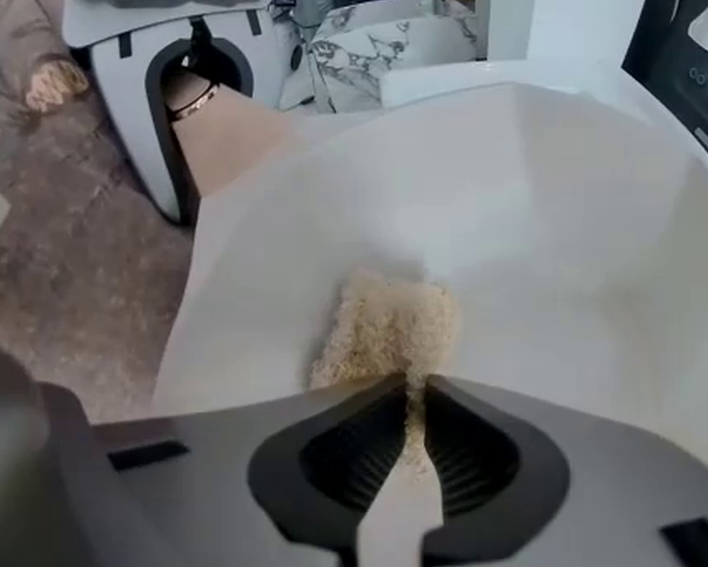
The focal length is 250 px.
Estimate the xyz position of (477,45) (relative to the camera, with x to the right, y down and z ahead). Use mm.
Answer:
(295, -644, 440)

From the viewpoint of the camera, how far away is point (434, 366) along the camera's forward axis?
0.357ft

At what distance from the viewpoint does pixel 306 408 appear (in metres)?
0.083

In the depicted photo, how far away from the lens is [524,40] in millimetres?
247

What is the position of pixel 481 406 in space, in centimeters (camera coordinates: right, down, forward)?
(4.0, 4.3, 7.4)

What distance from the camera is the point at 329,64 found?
0.555 m

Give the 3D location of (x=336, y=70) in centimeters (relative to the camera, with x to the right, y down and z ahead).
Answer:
(-8.2, -58.6, 57.1)

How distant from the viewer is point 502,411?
0.068m

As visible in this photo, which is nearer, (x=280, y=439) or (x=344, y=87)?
(x=280, y=439)

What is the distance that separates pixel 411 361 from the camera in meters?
0.111

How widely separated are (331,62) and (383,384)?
78.7 cm

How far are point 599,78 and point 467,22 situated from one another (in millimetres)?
389

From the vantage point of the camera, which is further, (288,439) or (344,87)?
(344,87)

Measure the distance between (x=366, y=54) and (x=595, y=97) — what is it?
0.576 m

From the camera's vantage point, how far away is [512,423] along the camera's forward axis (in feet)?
0.199

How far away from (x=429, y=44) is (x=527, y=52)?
332mm

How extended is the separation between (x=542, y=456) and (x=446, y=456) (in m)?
0.055

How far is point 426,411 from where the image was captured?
10.3 cm

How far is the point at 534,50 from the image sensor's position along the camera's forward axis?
0.813ft

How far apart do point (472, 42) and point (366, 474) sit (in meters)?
0.846
